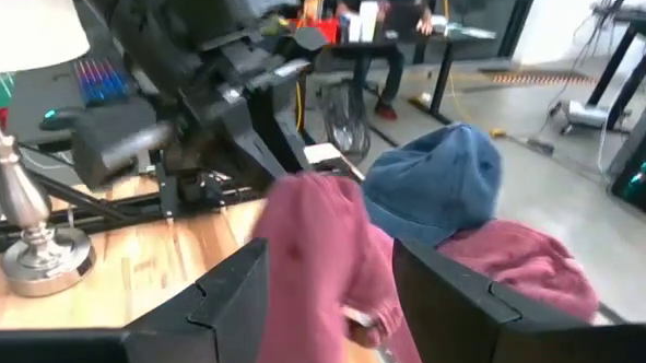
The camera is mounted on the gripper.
Would the hat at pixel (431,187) be on the right or left hand side of a person looking over the camera's shoulder?
1: right 2: left
1: right
Which way does the hat travel if it's shoved outward, away from the photo's middle, left or right?
1: left 2: right
2: right
If a wipe transition reveals the image starting from the left edge, is the gripper revealed after or before the stitched brim?
1: before 2: after
1: before
